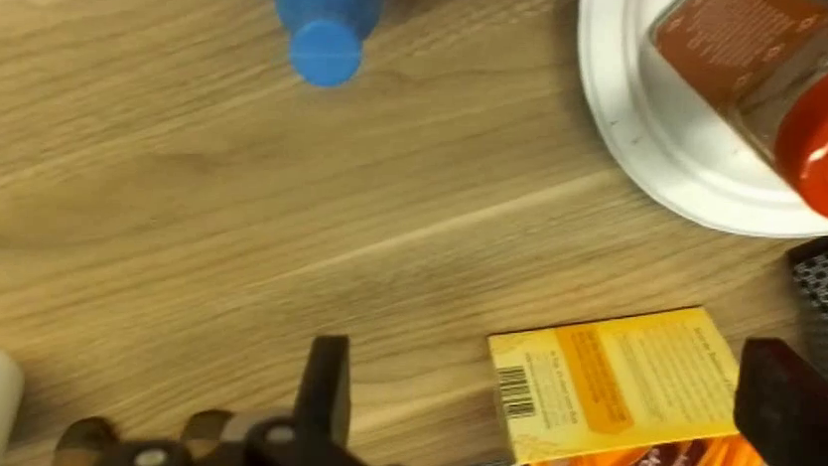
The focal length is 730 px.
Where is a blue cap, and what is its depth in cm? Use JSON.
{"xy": [324, 40], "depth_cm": 16.9}
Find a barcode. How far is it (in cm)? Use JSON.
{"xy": [513, 383], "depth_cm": 34.3}
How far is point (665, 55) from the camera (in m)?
0.266
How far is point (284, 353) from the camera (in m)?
0.373
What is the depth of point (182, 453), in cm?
10.8
